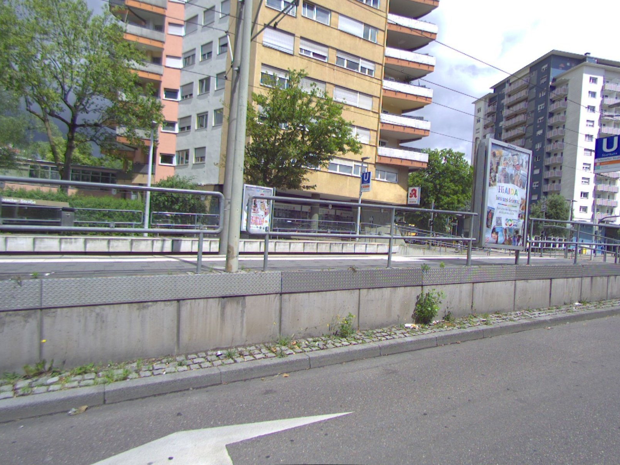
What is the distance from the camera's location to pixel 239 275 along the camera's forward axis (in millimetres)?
4471

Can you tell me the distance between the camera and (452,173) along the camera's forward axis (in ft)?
134

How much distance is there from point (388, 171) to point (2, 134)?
99.1 feet

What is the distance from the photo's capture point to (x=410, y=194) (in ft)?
111

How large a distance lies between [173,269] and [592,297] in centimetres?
895

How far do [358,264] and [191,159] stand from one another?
2915 cm

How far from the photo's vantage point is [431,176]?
139ft

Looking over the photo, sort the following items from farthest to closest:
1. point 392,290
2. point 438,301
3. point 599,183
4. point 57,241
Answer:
point 599,183 → point 57,241 → point 438,301 → point 392,290

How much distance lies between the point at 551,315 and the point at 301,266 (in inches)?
192

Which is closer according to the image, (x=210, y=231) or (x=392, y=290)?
(x=210, y=231)

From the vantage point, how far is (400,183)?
3416 cm

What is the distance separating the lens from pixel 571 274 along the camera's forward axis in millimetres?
8065

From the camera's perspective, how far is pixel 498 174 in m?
6.91

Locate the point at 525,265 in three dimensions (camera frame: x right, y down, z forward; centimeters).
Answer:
(417, 61, 722)

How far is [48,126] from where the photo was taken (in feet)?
100

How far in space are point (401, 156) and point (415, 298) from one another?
2898 cm

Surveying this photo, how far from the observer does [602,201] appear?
74.6 metres

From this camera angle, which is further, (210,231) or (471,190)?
(471,190)

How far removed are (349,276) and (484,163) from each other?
3348 millimetres

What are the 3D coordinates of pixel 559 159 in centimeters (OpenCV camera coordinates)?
(5204, -1465, 7764)

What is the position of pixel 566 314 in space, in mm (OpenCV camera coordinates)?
(4786, 1460, 6937)

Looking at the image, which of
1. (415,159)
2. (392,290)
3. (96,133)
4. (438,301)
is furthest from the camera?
(415,159)

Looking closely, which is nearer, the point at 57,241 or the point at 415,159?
the point at 57,241
